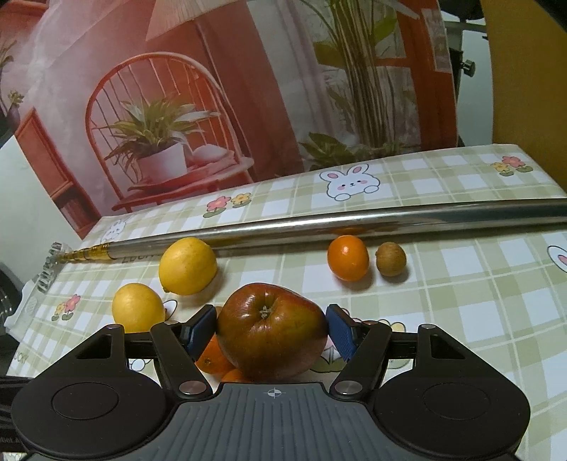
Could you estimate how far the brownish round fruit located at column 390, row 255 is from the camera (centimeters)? 20 centimeters.
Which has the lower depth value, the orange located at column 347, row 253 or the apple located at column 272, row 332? The apple.
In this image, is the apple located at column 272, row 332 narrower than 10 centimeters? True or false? True.
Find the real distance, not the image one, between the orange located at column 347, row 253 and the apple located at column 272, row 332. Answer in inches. 4 inches.
